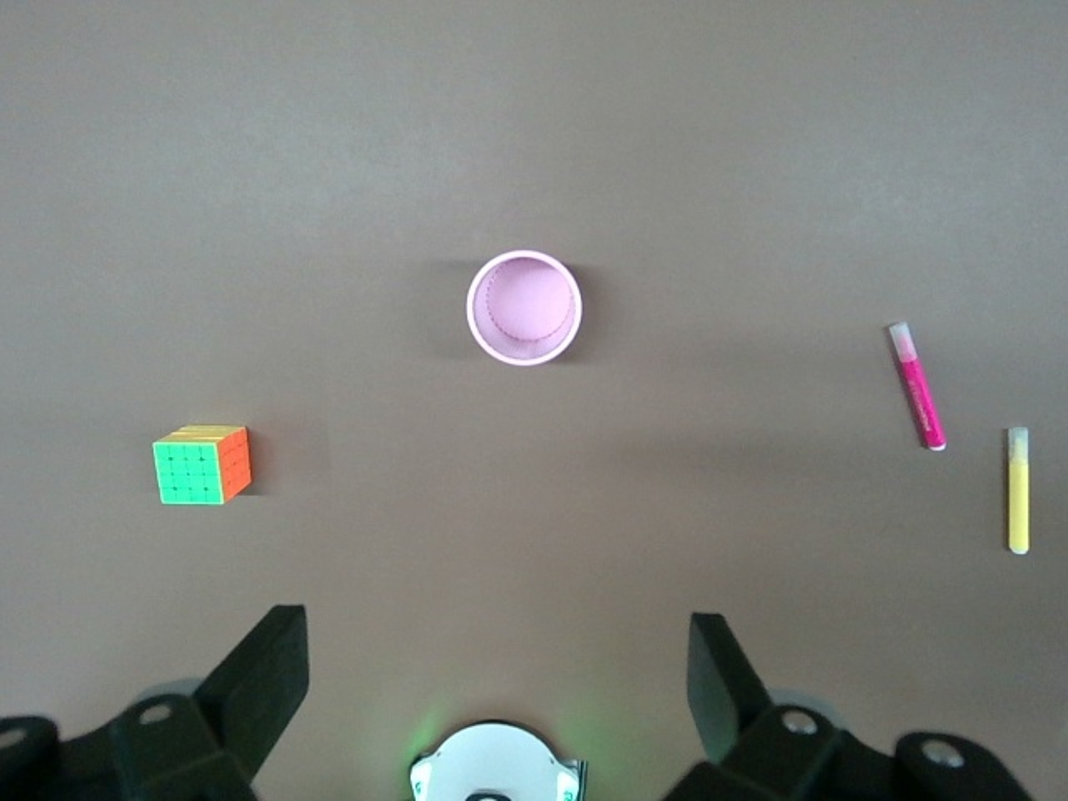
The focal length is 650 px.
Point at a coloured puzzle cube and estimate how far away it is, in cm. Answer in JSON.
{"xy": [202, 459], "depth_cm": 58.1}
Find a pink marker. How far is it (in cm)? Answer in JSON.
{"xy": [921, 399], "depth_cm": 60.7}
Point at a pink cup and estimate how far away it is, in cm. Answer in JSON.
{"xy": [524, 301], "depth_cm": 59.4}
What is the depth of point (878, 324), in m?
0.60
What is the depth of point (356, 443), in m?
0.64
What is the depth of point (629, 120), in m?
0.56
